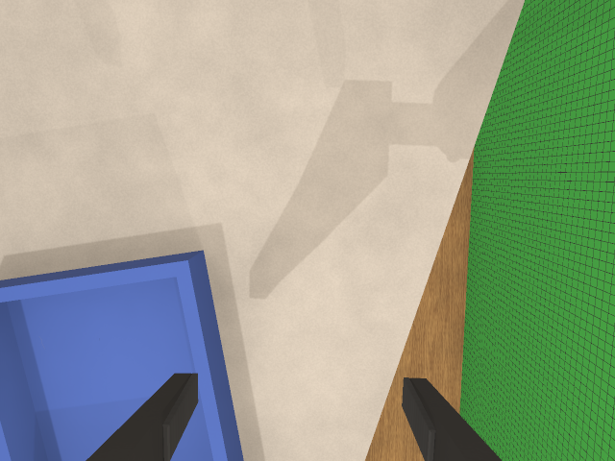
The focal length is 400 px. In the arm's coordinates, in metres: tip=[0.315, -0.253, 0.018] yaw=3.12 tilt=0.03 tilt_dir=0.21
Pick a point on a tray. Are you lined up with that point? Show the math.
Tray: pixel (110, 357)
Spot straight below the gripper: (304, 339)
Offset right in the picture ≈ -0.086 m
Offset up in the picture ≈ -0.011 m
Picture right, in the arm's axes = (cos(yaw), sin(yaw)) = (cos(3.12), sin(3.12)) = (-1.000, 0.022)
Picture up, in the arm's axes = (-sin(yaw), cos(yaw)) = (-0.022, -1.000)
Move = offset right × picture right + offset up × picture up = -0.086 × (-1.000, 0.022) + (-0.011) × (-0.022, -1.000) = (0.086, 0.009) m
Goal = tip + move = (0.315, -0.253) + (0.086, 0.009) = (0.401, -0.244) m
Length of the move = √(0.086² + 0.009²) = 0.086 m
Lined up (within 0.02 m)? 0.086 ≥ 0.02, so no
